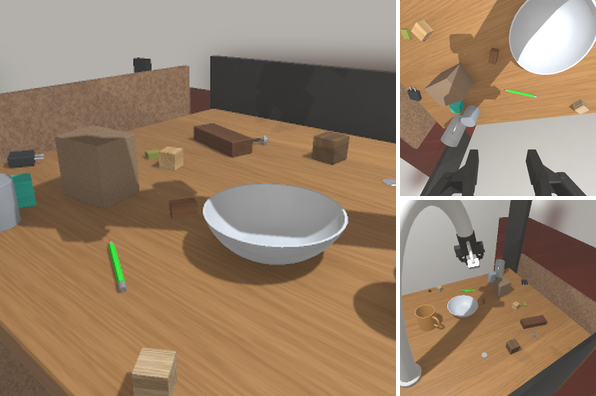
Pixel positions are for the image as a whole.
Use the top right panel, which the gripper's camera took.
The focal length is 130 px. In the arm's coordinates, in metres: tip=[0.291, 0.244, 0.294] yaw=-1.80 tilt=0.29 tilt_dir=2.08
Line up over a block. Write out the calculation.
Block: at (493, 56)
Where the gripper would land: (519, 56)
Gap right in the picture ≈ -0.066 m
Gap up in the picture ≈ -0.011 m
Picture right, in the arm's axes = (cos(yaw), sin(yaw)) = (cos(-1.80), sin(-1.80)) = (-0.227, -0.974)
Picture up, in the arm's axes = (-sin(yaw), cos(yaw)) = (0.974, -0.227)
Move = gap right × picture right + gap up × picture up = -0.066 × (-0.227, -0.974) + (-0.011) × (0.974, -0.227) = (0.004, 0.067) m
Goal = tip + move = (0.291, 0.244) + (0.004, 0.067) = (0.295, 0.311) m
Length of the move = √(0.004² + 0.067²) = 0.067 m
Lined up to begin with (within 0.02 m)? 0.067 ≥ 0.02, so no
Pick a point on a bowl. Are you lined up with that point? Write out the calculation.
Bowl: at (553, 34)
Where the gripper would land: (519, 56)
Gap right in the picture ≈ 0.068 m
Gap up in the picture ≈ 0.047 m
Picture right, in the arm's axes = (cos(yaw), sin(yaw)) = (cos(-1.80), sin(-1.80)) = (-0.227, -0.974)
Picture up, in the arm's axes = (-sin(yaw), cos(yaw)) = (0.974, -0.227)
Move = gap right × picture right + gap up × picture up = 0.068 × (-0.227, -0.974) + 0.047 × (0.974, -0.227) = (0.030, -0.077) m
Goal = tip + move = (0.291, 0.244) + (0.030, -0.077) = (0.321, 0.167) m
Length of the move = √(0.030² + (-0.077)²) = 0.083 m
Lined up (within 0.02 m)? 0.083 ≥ 0.02, so no
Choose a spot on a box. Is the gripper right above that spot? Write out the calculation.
Box: at (450, 85)
Where the gripper would land: (519, 56)
Gap right in the picture ≈ -0.163 m
Gap up in the picture ≈ -0.070 m
Picture right, in the arm's axes = (cos(yaw), sin(yaw)) = (cos(-1.80), sin(-1.80)) = (-0.227, -0.974)
Picture up, in the arm's axes = (-sin(yaw), cos(yaw)) = (0.974, -0.227)
Move = gap right × picture right + gap up × picture up = -0.163 × (-0.227, -0.974) + (-0.070) × (0.974, -0.227) = (-0.031, 0.175) m
Goal = tip + move = (0.291, 0.244) + (-0.031, 0.175) = (0.260, 0.419) m
Length of the move = √((-0.031)² + 0.175²) = 0.178 m
Lined up (within 0.02 m)? 0.178 ≥ 0.02, so no
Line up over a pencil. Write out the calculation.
Pencil: at (521, 93)
Where the gripper would land: (519, 56)
Gap right in the picture ≈ 0.020 m
Gap up in the picture ≈ -0.130 m
Picture right, in the arm's axes = (cos(yaw), sin(yaw)) = (cos(-1.80), sin(-1.80)) = (-0.227, -0.974)
Picture up, in the arm's axes = (-sin(yaw), cos(yaw)) = (0.974, -0.227)
Move = gap right × picture right + gap up × picture up = 0.020 × (-0.227, -0.974) + (-0.130) × (0.974, -0.227) = (-0.131, 0.010) m
Goal = tip + move = (0.291, 0.244) + (-0.131, 0.010) = (0.160, 0.254) m
Length of the move = √((-0.131)² + 0.010²) = 0.131 m
Lined up to begin with (within 0.02 m)? 0.131 ≥ 0.02, so no
